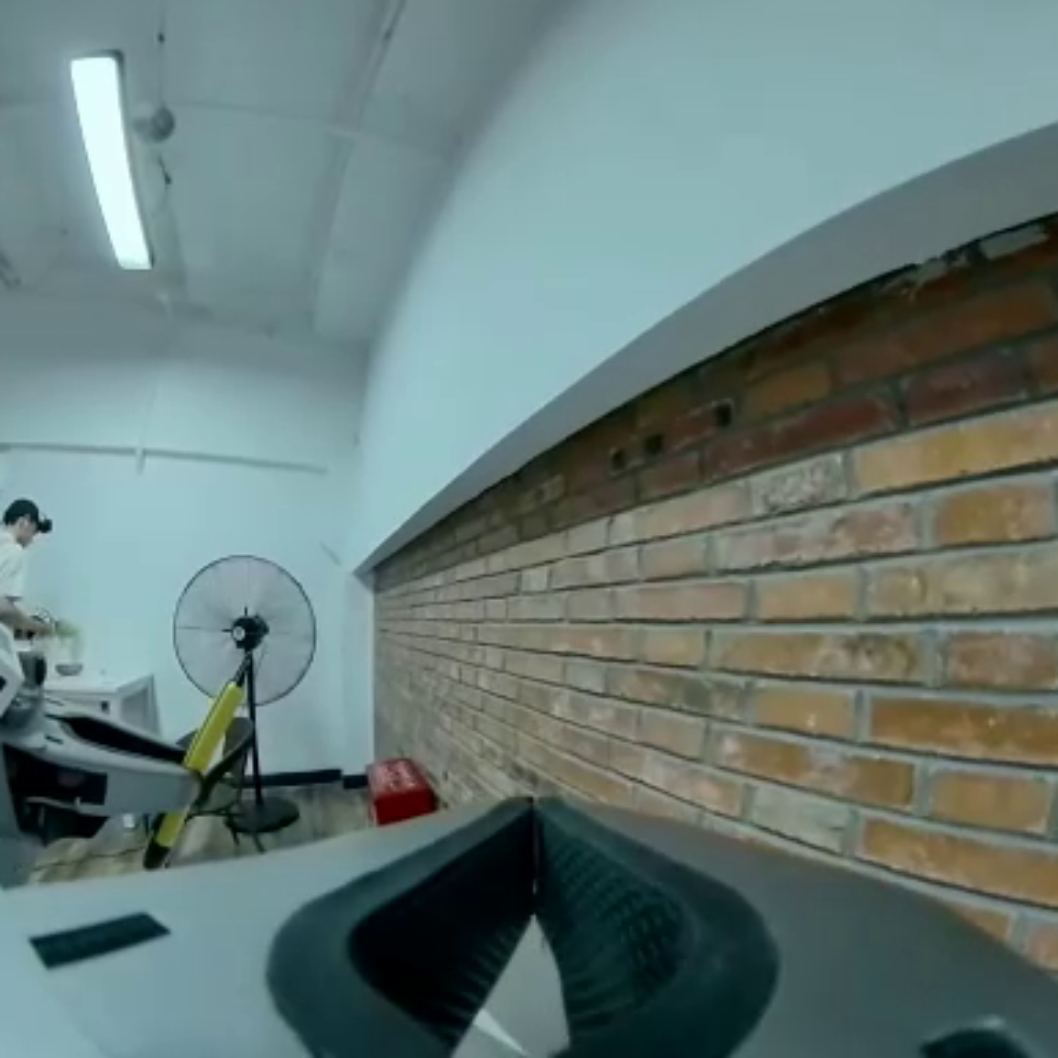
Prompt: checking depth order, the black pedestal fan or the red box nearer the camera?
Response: The red box.

